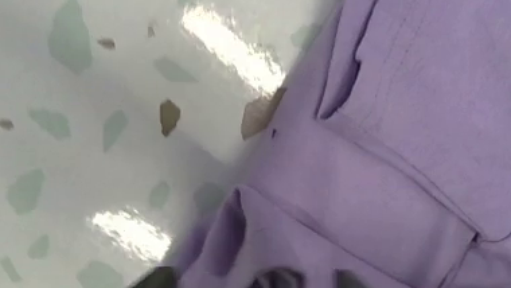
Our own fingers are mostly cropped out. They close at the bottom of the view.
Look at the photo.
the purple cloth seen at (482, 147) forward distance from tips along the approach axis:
0.082 m
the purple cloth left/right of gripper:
right
